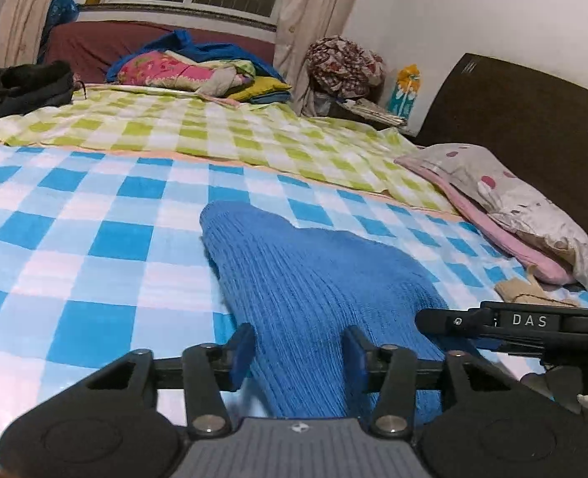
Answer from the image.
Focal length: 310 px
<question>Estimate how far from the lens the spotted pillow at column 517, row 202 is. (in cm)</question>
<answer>65.2 centimetres</answer>
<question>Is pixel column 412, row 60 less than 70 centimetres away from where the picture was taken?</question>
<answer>no</answer>
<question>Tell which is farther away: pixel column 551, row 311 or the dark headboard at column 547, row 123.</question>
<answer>the dark headboard at column 547, row 123</answer>
